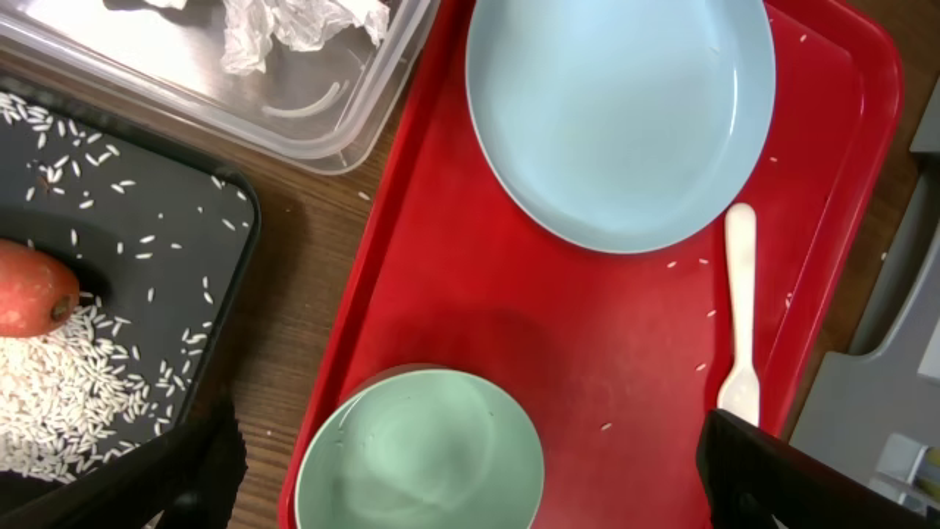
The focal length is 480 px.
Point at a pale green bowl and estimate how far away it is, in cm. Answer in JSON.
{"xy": [419, 456], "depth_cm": 27.2}
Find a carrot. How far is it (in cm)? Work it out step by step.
Position in the image: (30, 287)
Edge pixels: (40, 252), (40, 334)
Apparent size = 334 − 252 = 82 px
Actual size ≈ 3.5 cm
Depth = focal length × actual size / apparent size = 480 × 3.5 / 82 = 20.5 cm
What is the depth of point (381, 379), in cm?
24.1
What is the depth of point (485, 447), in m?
0.280
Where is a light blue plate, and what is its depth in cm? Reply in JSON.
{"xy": [624, 119], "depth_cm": 27.6}
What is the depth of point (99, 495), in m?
0.062
